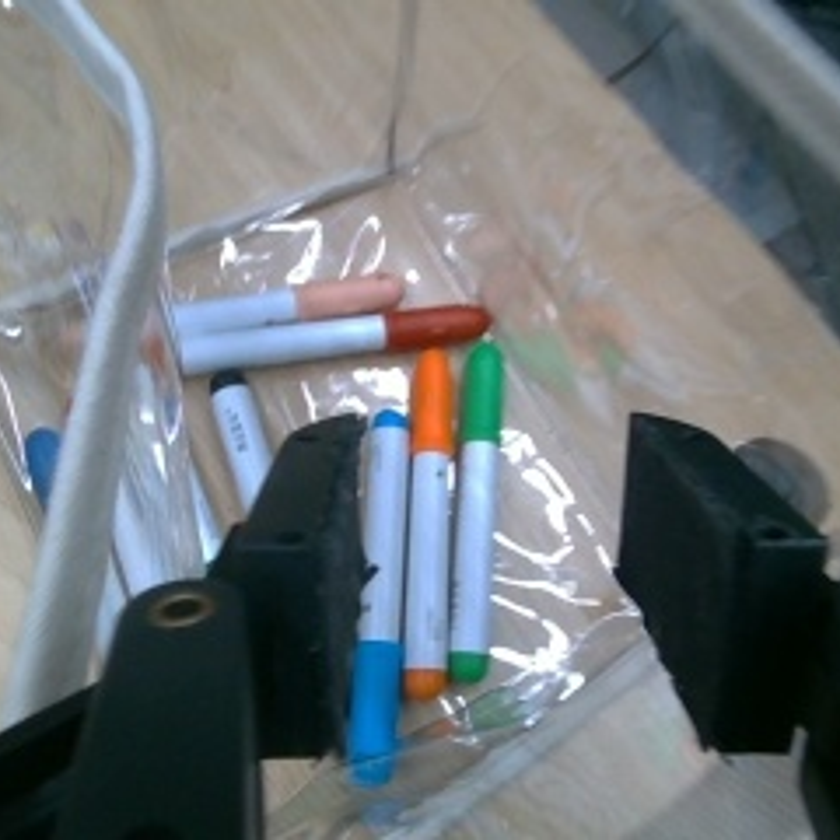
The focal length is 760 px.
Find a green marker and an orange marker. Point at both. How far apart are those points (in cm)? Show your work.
Green marker: at (477, 460), depth ~ 29.3 cm
Orange marker: at (432, 393), depth ~ 29.9 cm
Gap in the image plane ~ 3.1 cm
Depth gap = 29.9 - 29.3 = 0.6 cm
Total distance = sqrt(gap in the image plane**2 + depth gap**2) = sqrt(3.1**2 + 0.6**2) = 3.2 cm
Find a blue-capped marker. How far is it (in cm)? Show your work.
Position in the image: (386, 495)
Opposite edges: (369, 786), (394, 412)
Size in pixels = sqrt((394 - 369)**2 + (786 - 412)**2) = 375 px
True size ~ 13.2 cm
Distance from the camera = focal length * true size / size in pixels = 760 * 13.2 / 375 = 26.8 cm
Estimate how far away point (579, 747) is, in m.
0.27
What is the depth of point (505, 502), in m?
0.30
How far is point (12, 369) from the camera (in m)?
0.29
